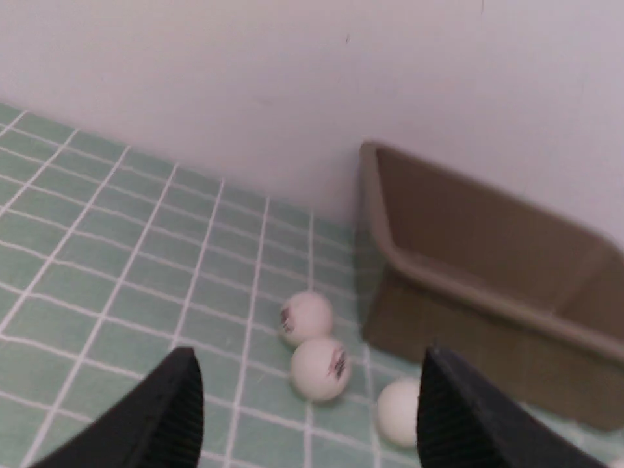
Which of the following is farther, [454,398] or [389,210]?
[389,210]

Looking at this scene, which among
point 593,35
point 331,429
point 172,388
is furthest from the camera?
point 593,35

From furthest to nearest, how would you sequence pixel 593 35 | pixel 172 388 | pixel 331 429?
pixel 593 35
pixel 331 429
pixel 172 388

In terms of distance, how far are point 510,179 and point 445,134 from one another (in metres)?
0.084

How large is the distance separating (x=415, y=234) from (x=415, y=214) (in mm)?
22

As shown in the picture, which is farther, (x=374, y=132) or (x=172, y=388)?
(x=374, y=132)

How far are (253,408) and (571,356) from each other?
234mm

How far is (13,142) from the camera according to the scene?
19.63 inches

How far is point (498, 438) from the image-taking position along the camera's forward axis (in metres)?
0.081

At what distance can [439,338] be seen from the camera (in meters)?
0.446

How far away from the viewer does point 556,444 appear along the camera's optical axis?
0.080 meters

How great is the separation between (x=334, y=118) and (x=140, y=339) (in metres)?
0.284

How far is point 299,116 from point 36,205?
242 millimetres

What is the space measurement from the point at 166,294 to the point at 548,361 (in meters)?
0.283

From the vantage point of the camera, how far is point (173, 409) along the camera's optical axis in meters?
0.092

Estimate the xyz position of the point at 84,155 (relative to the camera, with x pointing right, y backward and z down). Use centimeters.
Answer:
(-20.4, -52.6, -7.1)

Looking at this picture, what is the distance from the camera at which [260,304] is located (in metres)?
0.451

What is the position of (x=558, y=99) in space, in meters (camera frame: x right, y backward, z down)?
(0.224, -0.543, -0.122)

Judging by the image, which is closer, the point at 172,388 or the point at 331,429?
the point at 172,388

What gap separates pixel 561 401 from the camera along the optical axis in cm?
46.4

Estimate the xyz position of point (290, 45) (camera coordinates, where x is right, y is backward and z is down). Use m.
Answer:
(-0.019, -0.515, -0.164)

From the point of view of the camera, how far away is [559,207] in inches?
23.78

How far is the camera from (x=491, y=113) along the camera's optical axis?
55.0cm
